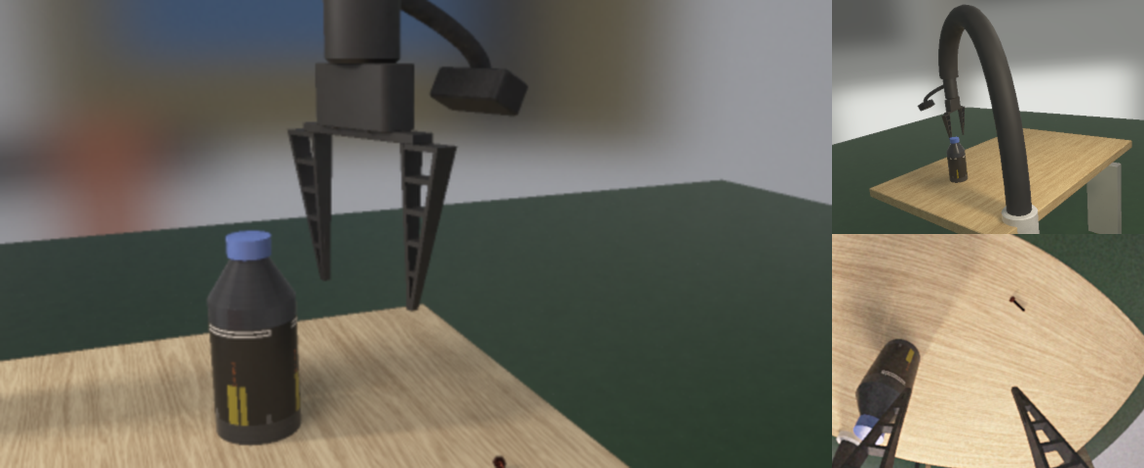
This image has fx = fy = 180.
Operator: Who is nearer to the camera, the bottle near [885, 384] or the point at [996, 317]?
Robot: bottle near [885, 384]
Operator: Who is nearer to the camera, the point at [1085, 270] or the bolt near [1016, 303]?
Robot: bolt near [1016, 303]
Operator: Who is nearer to the camera, the point at [928, 243] or the point at [1075, 312]?
Robot: point at [928, 243]
Operator: Who is nearer to the camera, the point at [1003, 293] or the point at [915, 250]?
Robot: point at [915, 250]
Operator: Depth to the point at [1124, 250], please. Report lengths in inches. Digits only.
Robot: 42.5
Operator: Straight-line distance, the bottle near [885, 384] to the bolt near [1016, 303] (inches)? Digits only.
Robot: 7.2
Operator: What's the spatial distance between the point at [996, 317] and the point at [1085, 270] (inches)? Digits only.
Robot: 50.5
